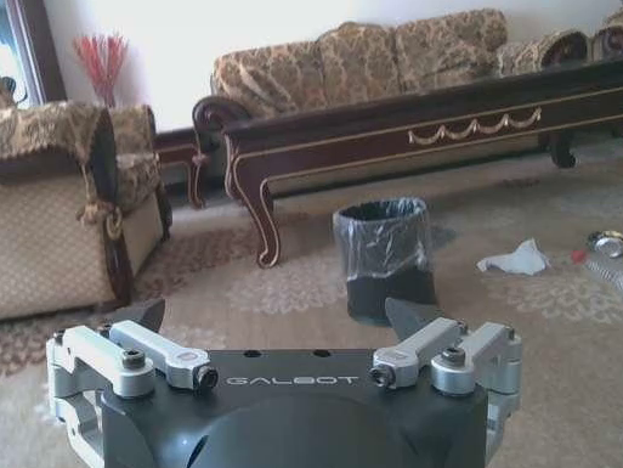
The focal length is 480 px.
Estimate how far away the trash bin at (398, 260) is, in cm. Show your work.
Real size ≈ 20.2 cm
Endpoints: (342, 268), (430, 256)
Apparent size = √((430 − 342)² + (268 − 256)²) = 89 px
Depth = focal length × real size / apparent size = 480 × 20.2 / 89 = 108.9 cm
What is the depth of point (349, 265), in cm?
113.5
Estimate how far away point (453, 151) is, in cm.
267.6
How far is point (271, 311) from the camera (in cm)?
133.9
